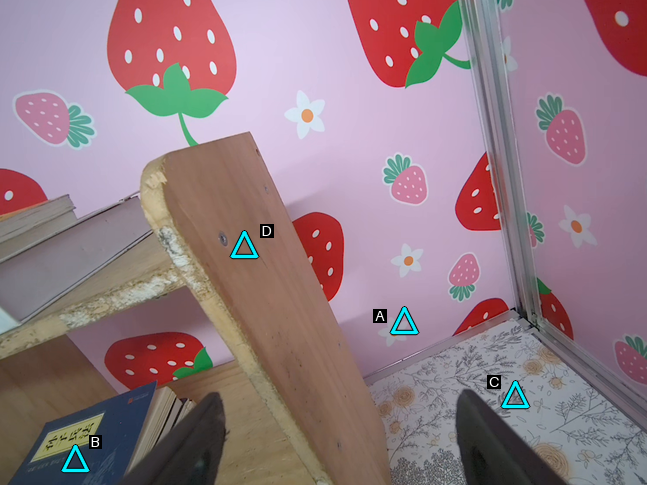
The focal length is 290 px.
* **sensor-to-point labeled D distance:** 23.3cm.
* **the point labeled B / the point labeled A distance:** 51.3cm.
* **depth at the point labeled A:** 59.6cm.
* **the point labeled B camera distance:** 34.2cm.
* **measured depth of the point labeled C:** 44.7cm.
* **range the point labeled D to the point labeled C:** 48.0cm.
